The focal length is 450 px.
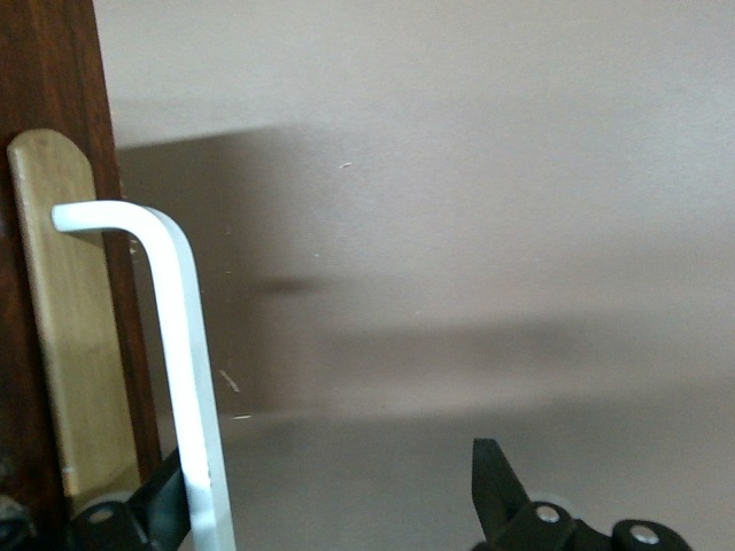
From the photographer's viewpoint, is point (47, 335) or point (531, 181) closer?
point (47, 335)

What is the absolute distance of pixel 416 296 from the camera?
0.264 meters

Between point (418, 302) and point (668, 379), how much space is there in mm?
153

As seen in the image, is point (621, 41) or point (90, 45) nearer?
point (90, 45)

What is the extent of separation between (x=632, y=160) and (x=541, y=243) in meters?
0.069

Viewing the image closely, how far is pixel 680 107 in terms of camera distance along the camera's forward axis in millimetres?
246

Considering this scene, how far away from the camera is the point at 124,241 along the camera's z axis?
16.5 centimetres

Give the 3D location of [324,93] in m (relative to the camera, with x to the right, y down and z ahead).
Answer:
(-0.027, -0.108, 0.257)

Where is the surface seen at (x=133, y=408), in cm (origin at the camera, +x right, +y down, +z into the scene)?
(-8.4, 4.5, 15.5)

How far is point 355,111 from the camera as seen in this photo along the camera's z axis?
0.843 ft

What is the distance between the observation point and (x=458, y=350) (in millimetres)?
265

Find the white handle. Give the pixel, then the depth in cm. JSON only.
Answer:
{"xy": [184, 379], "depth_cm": 12.2}

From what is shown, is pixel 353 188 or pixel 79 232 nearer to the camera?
pixel 79 232

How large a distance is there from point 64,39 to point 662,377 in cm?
32.4

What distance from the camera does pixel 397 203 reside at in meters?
0.260

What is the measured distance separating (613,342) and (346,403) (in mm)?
162

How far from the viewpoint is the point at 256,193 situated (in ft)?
0.867

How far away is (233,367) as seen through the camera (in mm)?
274
